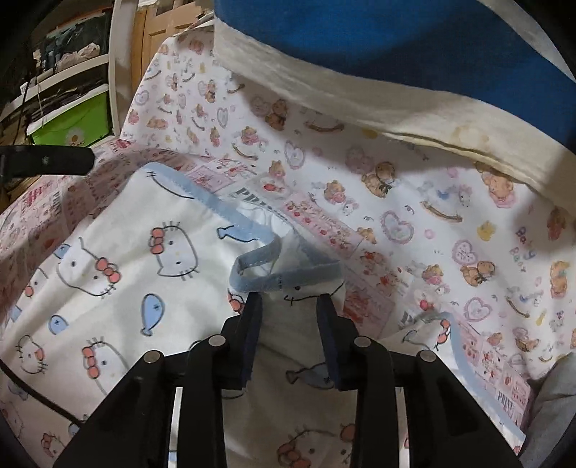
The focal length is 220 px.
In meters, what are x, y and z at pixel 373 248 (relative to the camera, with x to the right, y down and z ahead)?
(0.073, 0.005, 0.181)

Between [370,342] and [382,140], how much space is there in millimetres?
153

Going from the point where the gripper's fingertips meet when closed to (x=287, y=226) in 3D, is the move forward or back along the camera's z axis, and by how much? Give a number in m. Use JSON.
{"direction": "forward", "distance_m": 0.037}

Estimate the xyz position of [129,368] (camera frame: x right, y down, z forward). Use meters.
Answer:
(-0.089, 0.070, 0.084)

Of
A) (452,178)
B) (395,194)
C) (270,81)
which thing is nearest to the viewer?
(270,81)

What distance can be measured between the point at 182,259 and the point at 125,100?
1.159 meters

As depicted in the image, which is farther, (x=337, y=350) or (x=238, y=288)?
(x=238, y=288)

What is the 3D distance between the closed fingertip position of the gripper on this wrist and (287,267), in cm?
2.2

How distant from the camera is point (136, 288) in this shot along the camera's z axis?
0.376 feet

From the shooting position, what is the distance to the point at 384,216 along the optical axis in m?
0.194

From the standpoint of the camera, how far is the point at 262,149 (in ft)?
0.800

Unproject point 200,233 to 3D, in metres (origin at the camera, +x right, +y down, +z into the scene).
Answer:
(-0.063, -0.006, 0.149)

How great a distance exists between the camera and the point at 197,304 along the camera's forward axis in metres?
0.121

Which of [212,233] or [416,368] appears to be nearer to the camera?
[416,368]

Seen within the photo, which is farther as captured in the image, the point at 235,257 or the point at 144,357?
the point at 235,257

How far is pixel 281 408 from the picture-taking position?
0.090 m

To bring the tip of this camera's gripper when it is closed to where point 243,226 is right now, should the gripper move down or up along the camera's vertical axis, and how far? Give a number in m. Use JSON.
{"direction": "up", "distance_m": 0.048}

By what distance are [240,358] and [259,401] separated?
0.045 m

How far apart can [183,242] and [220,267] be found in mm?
34

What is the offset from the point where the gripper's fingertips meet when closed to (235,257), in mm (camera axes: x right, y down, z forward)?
(-36, -26, 15)

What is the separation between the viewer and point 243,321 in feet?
0.302

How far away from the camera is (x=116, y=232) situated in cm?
11.3

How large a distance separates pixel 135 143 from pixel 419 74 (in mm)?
327

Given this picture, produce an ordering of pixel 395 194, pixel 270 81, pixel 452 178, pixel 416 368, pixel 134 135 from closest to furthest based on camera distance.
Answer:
pixel 416 368
pixel 270 81
pixel 452 178
pixel 395 194
pixel 134 135

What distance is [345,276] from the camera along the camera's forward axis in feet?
0.520

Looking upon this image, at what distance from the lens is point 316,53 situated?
0.244 ft

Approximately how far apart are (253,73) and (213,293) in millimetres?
143
